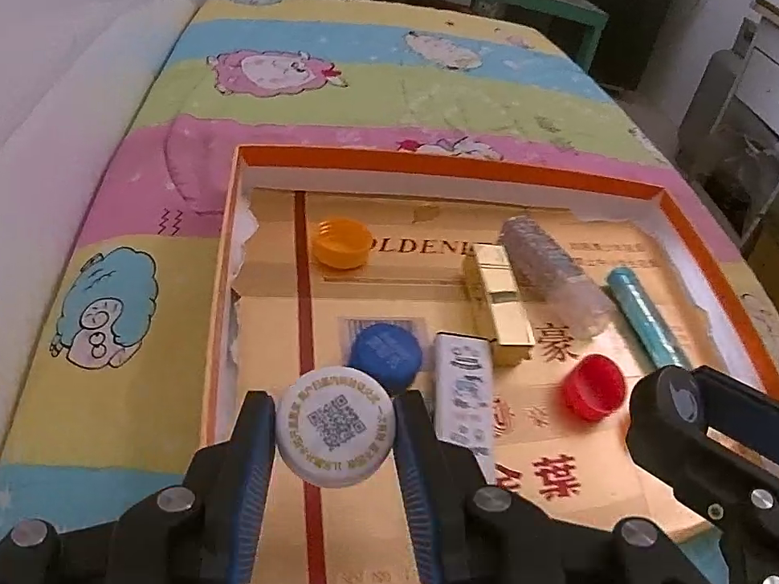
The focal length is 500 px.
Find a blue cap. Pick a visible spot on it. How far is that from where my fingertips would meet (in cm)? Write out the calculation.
Where the fingertips would meet: at (334, 405), depth: about 13.1 cm
Blue cap: at (386, 356), depth: about 19.7 cm
Forward = object depth - fingertip depth = 19.7 - 13.1 = 6.6 cm
Right of the fingertips: about 2.1 cm
Down from the fingertips: about -0.3 cm
Distance = sqrt(forward^2 + right^2 + down^2) = sqrt(6.6^2 + 2.1^2 + (-0.3)^2) = 6.9 cm
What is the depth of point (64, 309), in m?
0.216
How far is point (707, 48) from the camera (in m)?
1.519
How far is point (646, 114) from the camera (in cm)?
184.3
